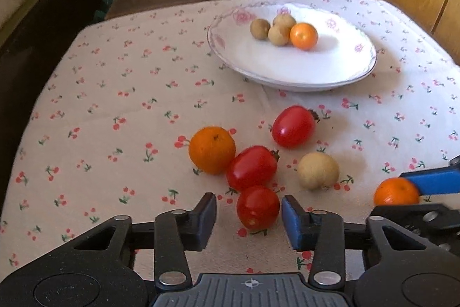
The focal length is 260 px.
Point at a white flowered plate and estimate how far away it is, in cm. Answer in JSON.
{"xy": [342, 57], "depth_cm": 28.2}
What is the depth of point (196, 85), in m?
0.25
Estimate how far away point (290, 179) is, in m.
0.20
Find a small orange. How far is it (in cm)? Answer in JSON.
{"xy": [212, 148], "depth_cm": 17.7}
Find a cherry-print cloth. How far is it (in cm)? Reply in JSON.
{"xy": [138, 82], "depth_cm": 25.3}
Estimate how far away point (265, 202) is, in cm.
15.8
